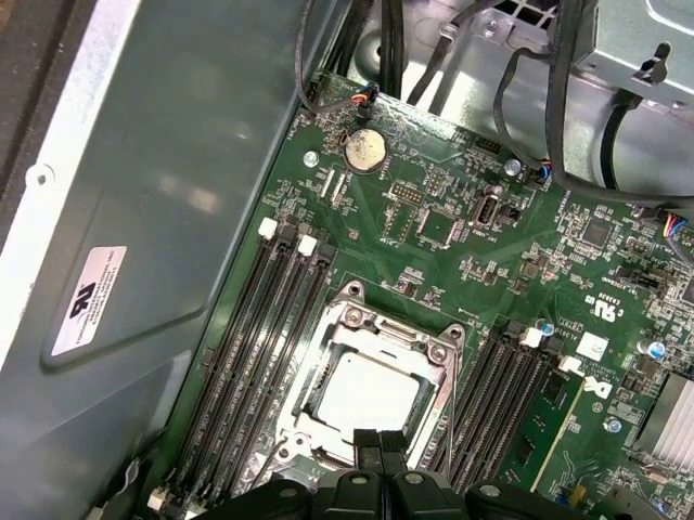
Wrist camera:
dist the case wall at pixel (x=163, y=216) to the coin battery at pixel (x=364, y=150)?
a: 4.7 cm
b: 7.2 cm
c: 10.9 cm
c
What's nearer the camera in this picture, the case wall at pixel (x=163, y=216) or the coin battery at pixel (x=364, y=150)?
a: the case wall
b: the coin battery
a
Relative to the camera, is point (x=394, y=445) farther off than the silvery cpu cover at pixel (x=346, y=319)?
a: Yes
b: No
b
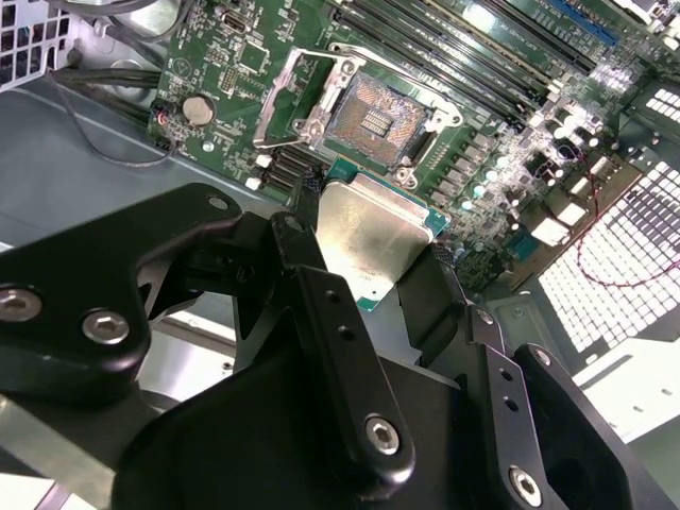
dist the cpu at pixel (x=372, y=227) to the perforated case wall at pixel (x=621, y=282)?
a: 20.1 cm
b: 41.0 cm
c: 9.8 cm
a
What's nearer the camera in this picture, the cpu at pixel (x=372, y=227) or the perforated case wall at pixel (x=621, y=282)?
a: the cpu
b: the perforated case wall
a
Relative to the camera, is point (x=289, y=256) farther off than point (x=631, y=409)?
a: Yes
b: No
b
